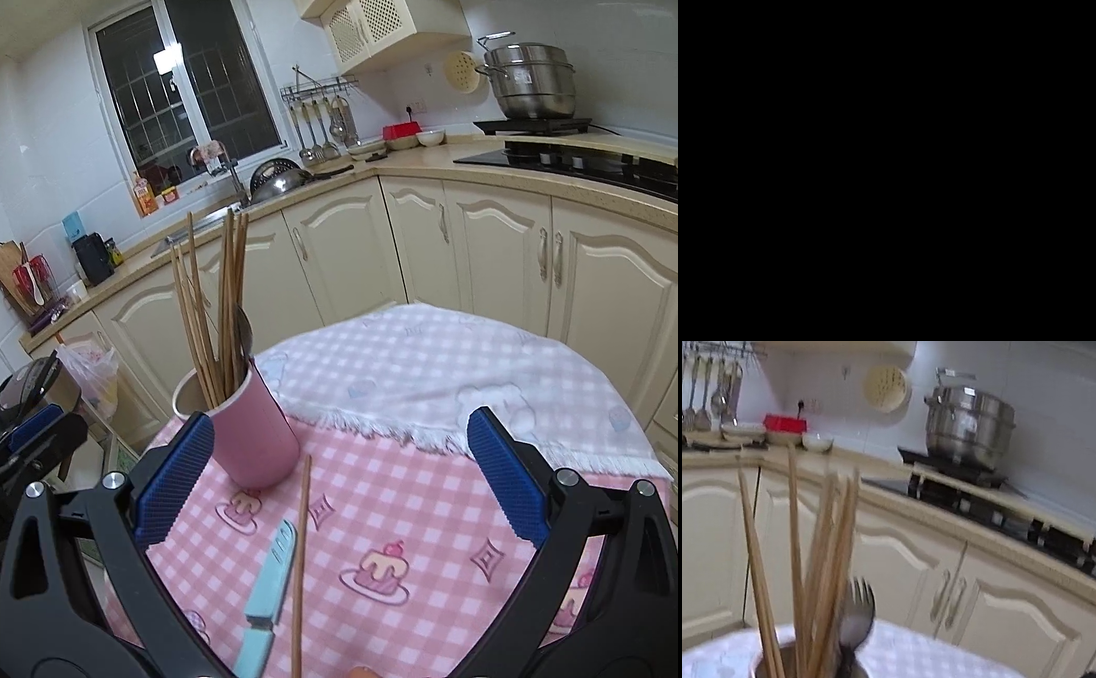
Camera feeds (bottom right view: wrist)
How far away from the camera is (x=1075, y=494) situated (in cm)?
127.8

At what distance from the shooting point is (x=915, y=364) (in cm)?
158.3

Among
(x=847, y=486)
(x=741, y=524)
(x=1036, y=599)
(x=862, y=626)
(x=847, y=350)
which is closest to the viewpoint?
(x=862, y=626)

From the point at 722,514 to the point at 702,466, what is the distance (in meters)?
0.201

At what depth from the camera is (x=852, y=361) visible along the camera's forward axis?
5.763 feet

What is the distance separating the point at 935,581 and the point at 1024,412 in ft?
2.648

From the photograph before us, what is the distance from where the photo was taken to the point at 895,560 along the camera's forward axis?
3.381ft

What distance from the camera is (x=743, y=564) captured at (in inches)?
54.15

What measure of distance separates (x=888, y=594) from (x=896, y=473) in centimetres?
58.1

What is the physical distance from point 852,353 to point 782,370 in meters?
0.433

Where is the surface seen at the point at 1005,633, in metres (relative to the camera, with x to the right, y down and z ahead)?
(0.297, 0.283, 0.858)

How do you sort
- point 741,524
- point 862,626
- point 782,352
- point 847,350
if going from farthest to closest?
point 782,352 > point 847,350 > point 741,524 > point 862,626

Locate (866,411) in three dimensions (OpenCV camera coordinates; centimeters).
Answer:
(-9.0, -46.5, 174.3)

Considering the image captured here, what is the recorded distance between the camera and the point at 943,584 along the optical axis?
95.2 cm

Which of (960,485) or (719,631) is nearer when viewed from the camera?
(960,485)

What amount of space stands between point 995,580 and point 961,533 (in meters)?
0.141

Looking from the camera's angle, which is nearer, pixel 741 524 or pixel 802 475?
pixel 802 475

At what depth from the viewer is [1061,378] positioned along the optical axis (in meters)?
1.269

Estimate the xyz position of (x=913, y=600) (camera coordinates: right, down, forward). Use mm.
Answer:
(69, 242, 1001)

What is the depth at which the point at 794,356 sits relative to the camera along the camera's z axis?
1.960 metres

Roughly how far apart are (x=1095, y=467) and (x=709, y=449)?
1.359 meters

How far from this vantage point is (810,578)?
0.258 metres

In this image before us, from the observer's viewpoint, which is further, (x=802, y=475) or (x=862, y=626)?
(x=802, y=475)
